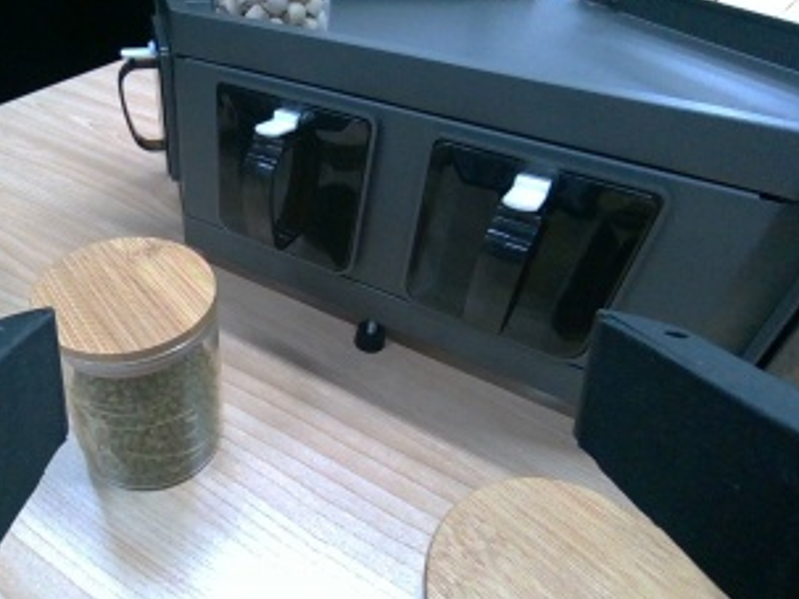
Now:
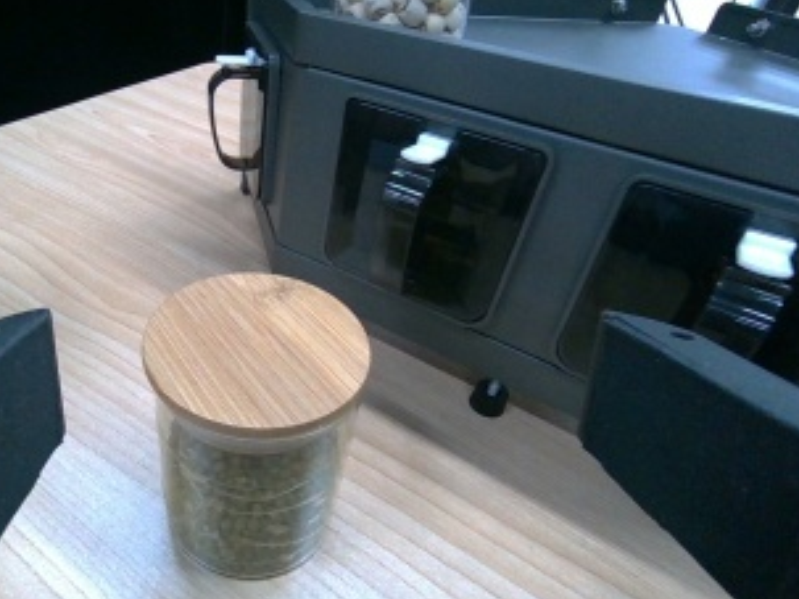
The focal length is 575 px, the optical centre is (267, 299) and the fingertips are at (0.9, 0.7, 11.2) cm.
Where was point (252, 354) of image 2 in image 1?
[117, 300]
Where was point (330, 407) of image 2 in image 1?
[172, 335]
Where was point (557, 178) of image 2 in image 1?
[382, 141]
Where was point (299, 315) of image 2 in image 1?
[162, 268]
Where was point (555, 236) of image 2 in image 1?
[390, 190]
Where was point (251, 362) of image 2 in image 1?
[115, 306]
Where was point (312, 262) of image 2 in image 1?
[213, 229]
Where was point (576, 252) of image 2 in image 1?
[407, 202]
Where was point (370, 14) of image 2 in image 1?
[239, 6]
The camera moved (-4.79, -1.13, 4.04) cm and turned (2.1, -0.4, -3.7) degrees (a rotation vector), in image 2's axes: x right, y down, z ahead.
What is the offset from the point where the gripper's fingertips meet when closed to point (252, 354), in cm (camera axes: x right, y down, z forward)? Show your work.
In image 1: (117, 300)
Lens distortion: small
Corrected for the turn = (117, 300) rotated by (-2.1, 0.4, 3.7) degrees = (121, 312)
Parallax in x = 121 − 252 = -131 px
Pixels from centre = 121 − 267 = -146 px
Depth = (focal length × move right − pixels from centre × move ahead) / parallax = (575 × (-4.79) − (-146) × 4.04) / (-131) = (-2754.25 − (-589.84)) / (-131) = -2164.41 / (-131) = 16.5 cm
Right of the camera = (x − centre x) × depth / focal length = (252 − 267) × 16.5 / 575 = -0.4 cm
Down from the camera = (y − centre y) × depth / focal length = (354 − 299) × 16.5 / 575 = 1.6 cm
Offset = (right, down, depth) − fingertips = (-0.4, 1.6, 16.5) − (0.9, 0.7, 11.2) = (-1.3, 0.9, 5.3) cm
Would closing now pinch that exact spot? no
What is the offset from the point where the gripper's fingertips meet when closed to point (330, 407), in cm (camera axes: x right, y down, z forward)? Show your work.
In image 1: (172, 335)
Lens distortion: small
Corrected for the turn = (172, 335) rotated by (-2.1, 0.4, 3.7) degrees = (173, 350)
Parallax in x = 173 − 330 = -157 px
Pixels from centre = 173 − 267 = -94 px
Depth = (focal length × move right − pixels from centre × move ahead) / parallax = (575 × (-4.79) − (-94) × 4.04) / (-157) = (-2754.25 − (-379.76)) / (-157) = -2374.49 / (-157) = 15.1 cm
Right of the camera = (x − centre x) × depth / focal length = (330 − 267) × 15.1 / 575 = 1.7 cm
Down from the camera = (y − centre y) × depth / focal length = (407 − 299) × 15.1 / 575 = 2.8 cm
Offset = (right, down, depth) − fingertips = (1.7, 2.8, 15.1) − (0.9, 0.7, 11.2) = (0.8, 2.1, 3.9) cm
Would closing now pinch that exact spot? no
